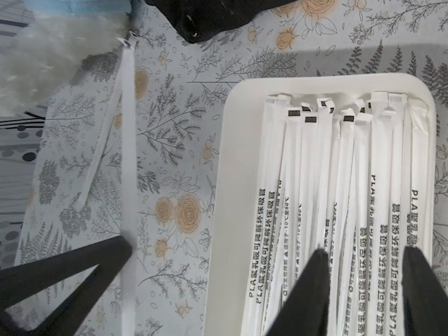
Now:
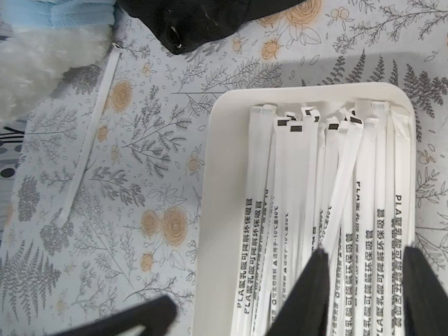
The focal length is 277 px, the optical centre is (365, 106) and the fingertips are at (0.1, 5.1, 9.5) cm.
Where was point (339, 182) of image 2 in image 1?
[353, 175]
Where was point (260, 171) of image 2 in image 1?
[274, 162]
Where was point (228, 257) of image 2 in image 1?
[240, 247]
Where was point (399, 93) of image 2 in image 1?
[418, 85]
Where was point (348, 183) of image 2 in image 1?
[363, 176]
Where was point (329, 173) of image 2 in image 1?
[343, 166]
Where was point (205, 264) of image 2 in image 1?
[217, 252]
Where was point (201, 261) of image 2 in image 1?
[214, 249]
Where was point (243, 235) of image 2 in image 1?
[256, 225]
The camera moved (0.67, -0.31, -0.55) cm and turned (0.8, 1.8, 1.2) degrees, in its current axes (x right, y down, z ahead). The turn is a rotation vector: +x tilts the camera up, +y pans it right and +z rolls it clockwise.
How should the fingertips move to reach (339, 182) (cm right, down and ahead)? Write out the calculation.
In image 1: (353, 175)
Lens distortion: small
Corrected for the turn = (353, 175) rotated by (-0.8, -1.8, -1.2) degrees = (346, 180)
Disparity in x = 346 - 339 = 7 px, too small to triangulate
Estimated depth ≈ 23.4 cm
Right of the camera ≈ -2.2 cm
Down from the camera ≈ 6.0 cm
From the fingertips = (right, down, depth) - fingertips = (-2.2, 6.0, 23.4) - (0.1, 5.1, 9.5) = (-2.3, 0.9, 13.9) cm
Between the fingers? no
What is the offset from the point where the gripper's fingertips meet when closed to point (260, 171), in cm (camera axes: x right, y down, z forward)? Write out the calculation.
In image 1: (274, 162)
Lens distortion: small
Corrected for the turn = (274, 162) rotated by (-0.8, -1.8, -1.2) degrees = (265, 169)
Disparity in x = 265 - 260 = 5 px, too small to triangulate
Estimated depth ≈ 26.3 cm
Right of the camera ≈ -10.0 cm
Down from the camera ≈ 5.8 cm
From the fingertips = (right, down, depth) - fingertips = (-10.0, 5.8, 26.3) - (0.1, 5.1, 9.5) = (-10.1, 0.7, 16.8) cm
Between the fingers? no
